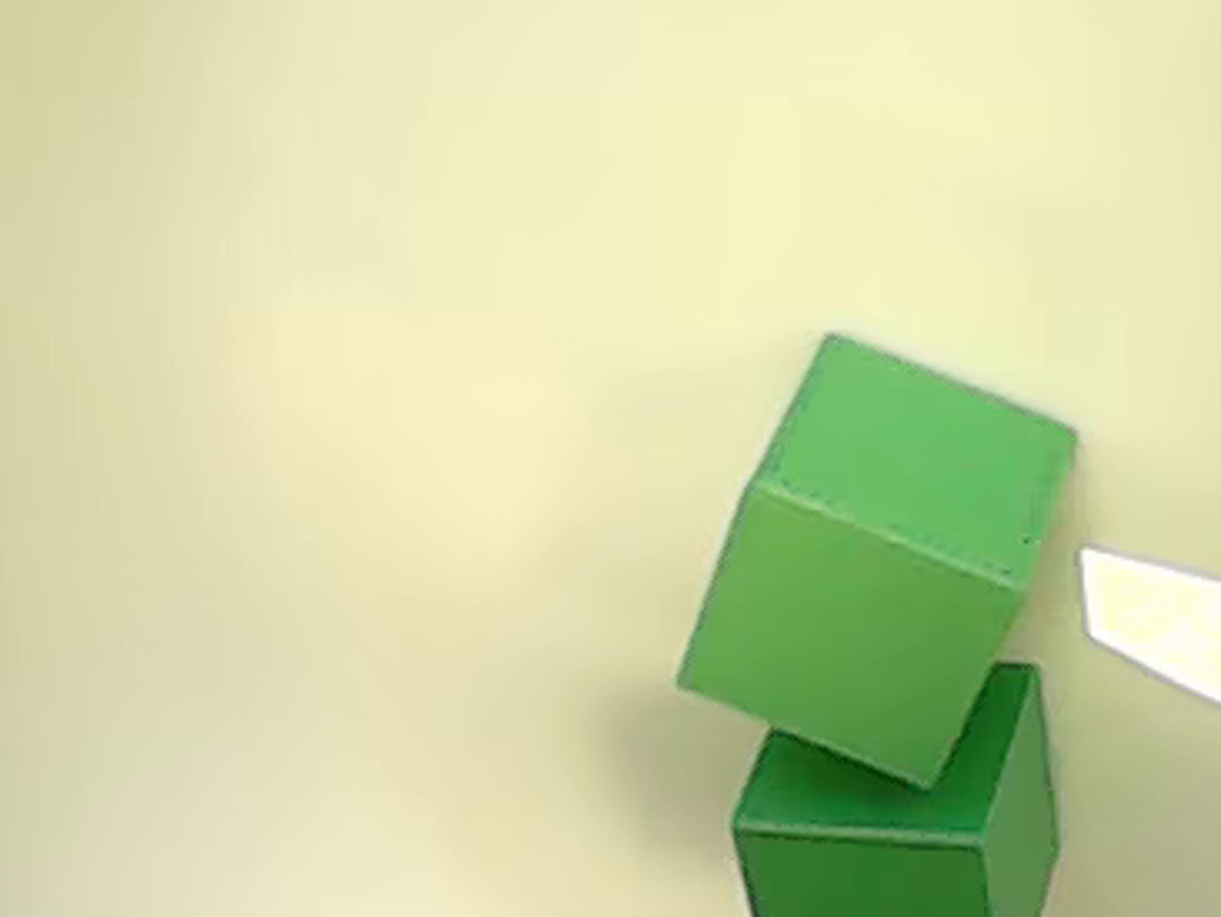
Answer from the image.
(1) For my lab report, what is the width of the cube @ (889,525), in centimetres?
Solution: 2.2cm
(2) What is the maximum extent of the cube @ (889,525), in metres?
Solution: 0.031m
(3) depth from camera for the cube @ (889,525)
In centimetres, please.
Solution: 13.5cm
